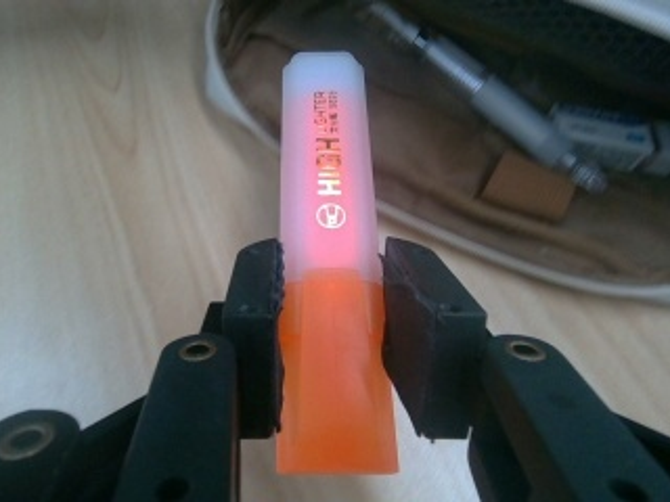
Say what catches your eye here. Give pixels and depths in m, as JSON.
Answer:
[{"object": "orange highlighter", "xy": [327, 210], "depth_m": 0.095}, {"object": "pen", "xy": [480, 88], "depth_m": 0.180}, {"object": "open pencil case", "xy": [434, 170], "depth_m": 0.173}]

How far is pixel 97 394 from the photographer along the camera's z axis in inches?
5.28

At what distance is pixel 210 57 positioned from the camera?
0.579 ft

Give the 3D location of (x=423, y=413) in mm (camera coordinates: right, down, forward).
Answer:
(14, 27, 76)

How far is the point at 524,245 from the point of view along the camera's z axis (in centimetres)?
16.0

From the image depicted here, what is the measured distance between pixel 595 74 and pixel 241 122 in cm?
12.6

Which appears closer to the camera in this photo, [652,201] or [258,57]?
[652,201]

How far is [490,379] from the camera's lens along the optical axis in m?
0.07

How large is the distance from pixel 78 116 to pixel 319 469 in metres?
0.18

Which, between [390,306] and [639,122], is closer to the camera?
[390,306]

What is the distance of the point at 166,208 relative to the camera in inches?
6.60

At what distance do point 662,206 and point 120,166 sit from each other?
0.661ft

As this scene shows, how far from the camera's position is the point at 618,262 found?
155mm

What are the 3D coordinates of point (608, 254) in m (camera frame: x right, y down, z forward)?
(0.088, 0.001, 0.156)

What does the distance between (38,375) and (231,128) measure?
0.383ft

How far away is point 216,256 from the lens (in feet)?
0.52

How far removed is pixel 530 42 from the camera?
0.522 feet
